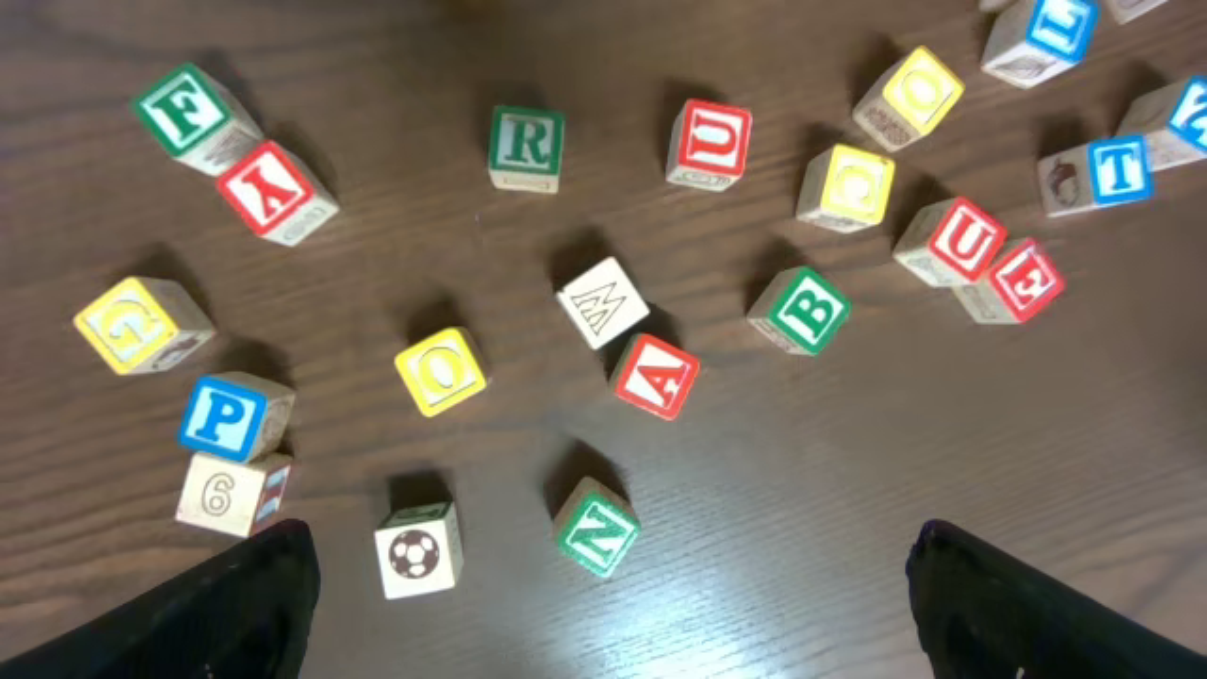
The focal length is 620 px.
Which way should I slide the picture under the crop box to centre the plain-sided block @ <417, 538>, right or left?
right
Which direction, left or right as seen in the image, should the green cube @ <525, 129> be nudged to get it closer to the green-edged block @ <811, 310>?
right
In a swap of the green-edged block @ <811, 310> and the green cube @ <525, 129>, is the green cube @ <525, 129>'s trip across the image toward the left or right?
right
In a coordinate system for this image where y increases upward, would the yellow cube @ <438, 364> get a higher y value than the green cube @ <525, 129>?
no
With y measured downward from the top of the image, whose center has the higher y number, the plain-sided block @ <417, 538> or the green-edged block @ <811, 310>?
the plain-sided block
